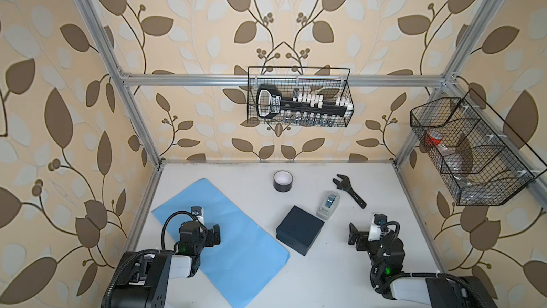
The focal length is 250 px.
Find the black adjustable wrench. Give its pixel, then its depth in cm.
(345, 184), 112.7 cm
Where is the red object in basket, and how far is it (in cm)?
(432, 139), 81.5 cm
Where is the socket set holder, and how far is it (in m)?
(303, 109), 0.858 m
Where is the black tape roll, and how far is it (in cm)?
(282, 179), 114.5 cm
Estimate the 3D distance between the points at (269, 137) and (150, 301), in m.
0.86
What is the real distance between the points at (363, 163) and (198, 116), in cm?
79.8
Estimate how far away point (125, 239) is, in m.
1.02
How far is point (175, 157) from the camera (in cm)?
125.5
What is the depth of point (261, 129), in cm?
112.8
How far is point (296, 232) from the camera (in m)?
0.91
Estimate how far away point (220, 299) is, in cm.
84.0
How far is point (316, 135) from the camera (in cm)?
114.8
